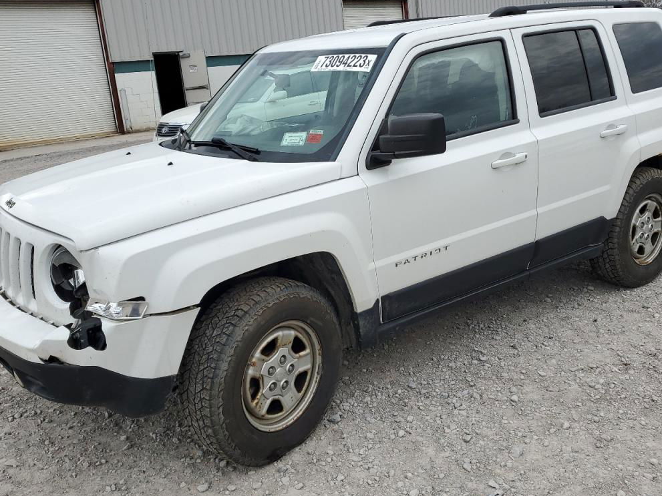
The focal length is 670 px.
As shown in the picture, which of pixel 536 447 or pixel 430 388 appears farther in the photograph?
pixel 430 388

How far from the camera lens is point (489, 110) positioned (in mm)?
3861

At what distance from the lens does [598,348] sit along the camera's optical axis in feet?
13.6

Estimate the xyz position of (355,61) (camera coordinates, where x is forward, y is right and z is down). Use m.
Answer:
(3.60, 0.13, -1.01)

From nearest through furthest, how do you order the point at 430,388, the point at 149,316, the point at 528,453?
the point at 149,316
the point at 528,453
the point at 430,388

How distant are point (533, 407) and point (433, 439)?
0.61 meters

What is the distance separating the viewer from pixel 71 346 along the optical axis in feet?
8.80

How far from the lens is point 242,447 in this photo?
3.04m

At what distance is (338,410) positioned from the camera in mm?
3627

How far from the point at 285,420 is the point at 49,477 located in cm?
116

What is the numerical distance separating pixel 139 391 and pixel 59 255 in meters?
0.69

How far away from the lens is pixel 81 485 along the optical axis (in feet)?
10.4

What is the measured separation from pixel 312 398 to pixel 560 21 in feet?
9.36

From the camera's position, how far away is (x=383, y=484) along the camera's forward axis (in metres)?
3.03

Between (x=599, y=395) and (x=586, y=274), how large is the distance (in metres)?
1.83

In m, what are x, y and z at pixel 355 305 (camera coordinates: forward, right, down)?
(3.37, 0.12, 0.29)

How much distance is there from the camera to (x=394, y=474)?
3095mm

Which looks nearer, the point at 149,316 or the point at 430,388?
the point at 149,316

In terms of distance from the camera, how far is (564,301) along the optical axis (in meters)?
4.87

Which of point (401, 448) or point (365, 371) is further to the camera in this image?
point (365, 371)

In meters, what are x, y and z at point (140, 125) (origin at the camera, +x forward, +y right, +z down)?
(19.06, -5.43, -3.49)

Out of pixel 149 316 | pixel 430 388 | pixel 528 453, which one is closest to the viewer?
pixel 149 316

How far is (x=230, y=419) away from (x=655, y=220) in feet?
11.8
